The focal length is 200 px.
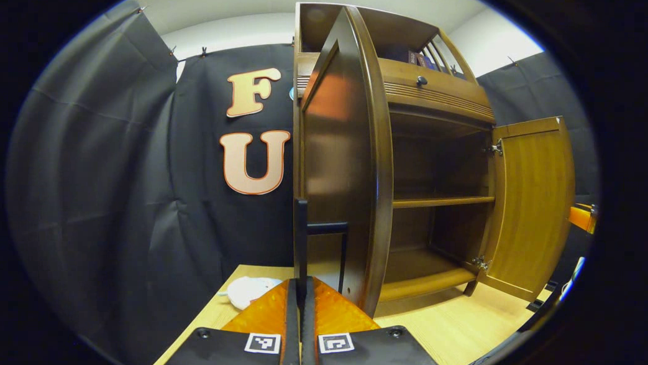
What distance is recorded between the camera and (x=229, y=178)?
780 millimetres

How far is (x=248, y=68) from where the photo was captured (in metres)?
0.828

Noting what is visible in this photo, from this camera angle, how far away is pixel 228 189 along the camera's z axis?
792 mm

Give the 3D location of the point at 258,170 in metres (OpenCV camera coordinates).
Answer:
(-0.268, -0.057, 0.786)

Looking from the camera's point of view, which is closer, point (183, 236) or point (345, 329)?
point (345, 329)

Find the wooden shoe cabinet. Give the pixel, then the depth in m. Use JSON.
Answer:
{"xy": [433, 96], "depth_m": 0.353}

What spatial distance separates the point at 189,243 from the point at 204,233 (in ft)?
0.310

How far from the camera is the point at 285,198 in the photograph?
799 mm

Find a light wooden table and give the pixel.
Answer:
(458, 329)

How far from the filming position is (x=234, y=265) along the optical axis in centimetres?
81.2

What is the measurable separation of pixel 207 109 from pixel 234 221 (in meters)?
0.632

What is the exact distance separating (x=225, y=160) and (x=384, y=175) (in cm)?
81.2

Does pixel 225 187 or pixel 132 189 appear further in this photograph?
pixel 225 187

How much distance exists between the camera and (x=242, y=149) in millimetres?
780

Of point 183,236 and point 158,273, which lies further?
point 183,236

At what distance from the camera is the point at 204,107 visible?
2.587 feet

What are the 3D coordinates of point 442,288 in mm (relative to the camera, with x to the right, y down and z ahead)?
(307, 287, 360)

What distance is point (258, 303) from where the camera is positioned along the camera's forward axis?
3.46 inches

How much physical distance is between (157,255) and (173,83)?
3.249 ft
